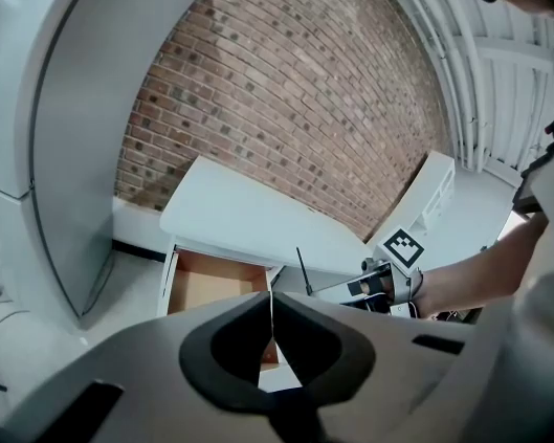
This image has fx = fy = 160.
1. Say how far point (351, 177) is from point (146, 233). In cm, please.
142.9 centimetres
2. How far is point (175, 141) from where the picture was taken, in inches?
24.6 inches
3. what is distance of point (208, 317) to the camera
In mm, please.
64 millimetres
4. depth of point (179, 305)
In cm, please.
36.7 centimetres
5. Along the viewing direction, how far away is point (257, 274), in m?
0.524 metres
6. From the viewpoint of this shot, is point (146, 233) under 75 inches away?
yes
